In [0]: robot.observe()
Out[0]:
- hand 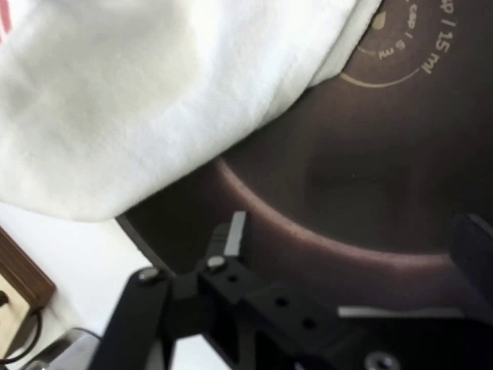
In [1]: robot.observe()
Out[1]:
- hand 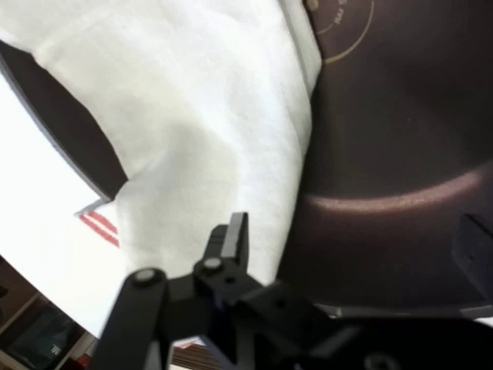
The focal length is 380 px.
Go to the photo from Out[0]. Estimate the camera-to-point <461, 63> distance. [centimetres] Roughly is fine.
15 cm or so.

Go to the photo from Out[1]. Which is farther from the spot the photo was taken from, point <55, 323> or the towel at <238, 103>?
Point <55, 323> is deeper.

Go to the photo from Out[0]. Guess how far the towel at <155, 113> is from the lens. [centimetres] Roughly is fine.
I'd say 19 cm.

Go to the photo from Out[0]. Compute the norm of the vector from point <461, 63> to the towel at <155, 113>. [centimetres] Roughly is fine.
The distance is about 14 cm.

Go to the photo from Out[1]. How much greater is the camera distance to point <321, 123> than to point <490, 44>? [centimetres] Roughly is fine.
Estimated 5 cm.

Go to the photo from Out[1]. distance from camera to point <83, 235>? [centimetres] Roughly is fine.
39 cm from the camera.

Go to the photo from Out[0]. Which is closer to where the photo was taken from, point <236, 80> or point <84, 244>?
Pretty sure it's point <236, 80>.

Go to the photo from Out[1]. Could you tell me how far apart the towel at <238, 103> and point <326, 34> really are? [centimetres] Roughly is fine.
About 6 cm, straight-line.

